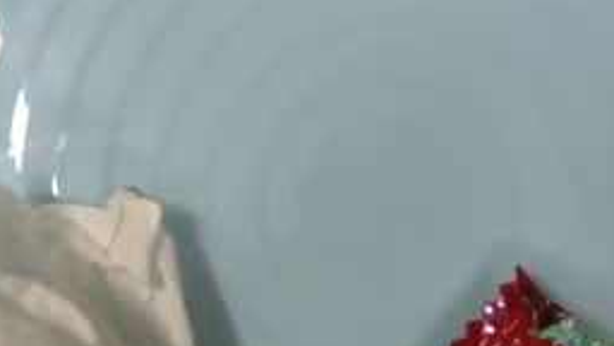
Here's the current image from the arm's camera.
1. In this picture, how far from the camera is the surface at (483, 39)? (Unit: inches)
4.2 inches
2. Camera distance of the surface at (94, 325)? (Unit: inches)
3.8 inches
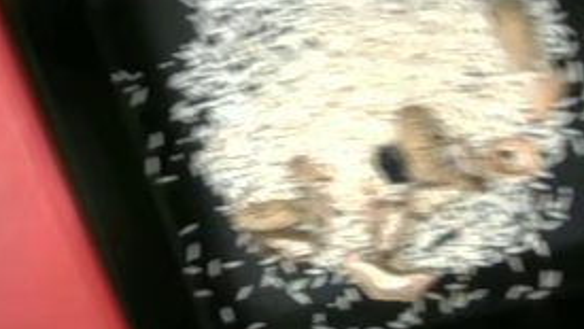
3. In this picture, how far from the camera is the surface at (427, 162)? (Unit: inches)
9.7 inches
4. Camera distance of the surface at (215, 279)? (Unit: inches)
10.8 inches
